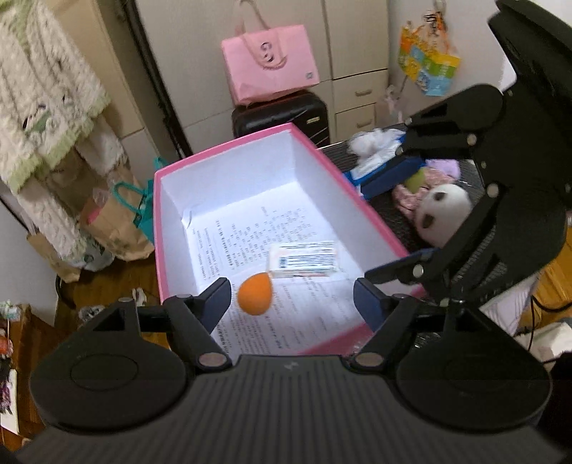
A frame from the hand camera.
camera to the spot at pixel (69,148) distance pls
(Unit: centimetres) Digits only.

59.5

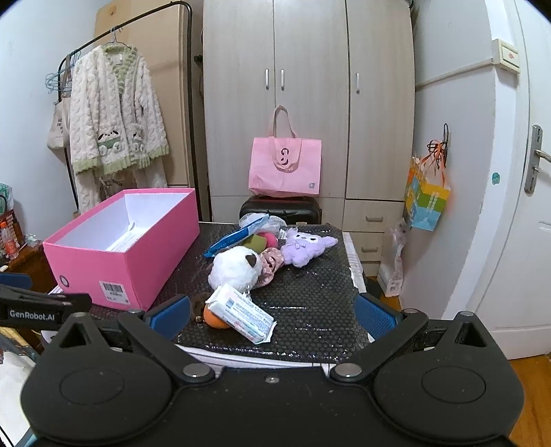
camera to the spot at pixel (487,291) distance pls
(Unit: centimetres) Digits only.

66.6

